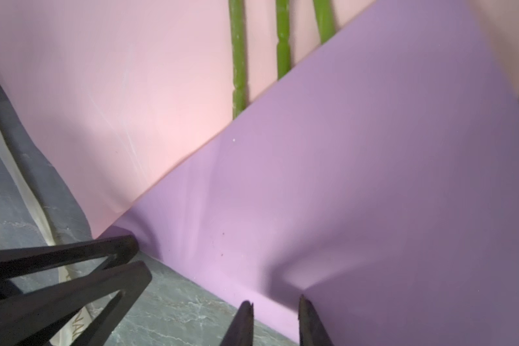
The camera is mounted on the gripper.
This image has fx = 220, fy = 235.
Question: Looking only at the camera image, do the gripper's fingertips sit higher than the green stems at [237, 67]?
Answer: No.

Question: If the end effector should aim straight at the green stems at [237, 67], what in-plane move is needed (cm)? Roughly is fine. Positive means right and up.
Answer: [-1, 9]

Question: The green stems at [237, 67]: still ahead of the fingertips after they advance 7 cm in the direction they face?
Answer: No.

